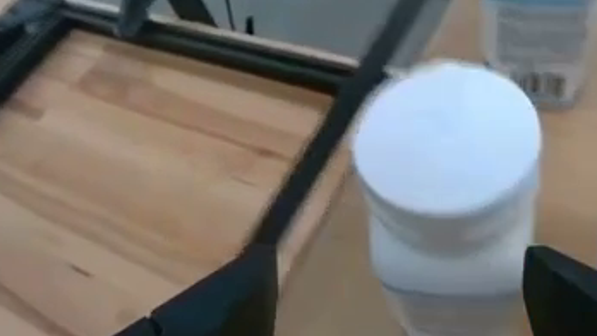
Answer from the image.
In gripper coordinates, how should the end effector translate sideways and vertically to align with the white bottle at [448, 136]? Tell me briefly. It's 0.9 centimeters to the right and 2.2 centimeters up.
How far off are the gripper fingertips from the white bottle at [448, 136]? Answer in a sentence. The gap from the gripper tips to the white bottle at [448, 136] is around 2.9 centimeters.
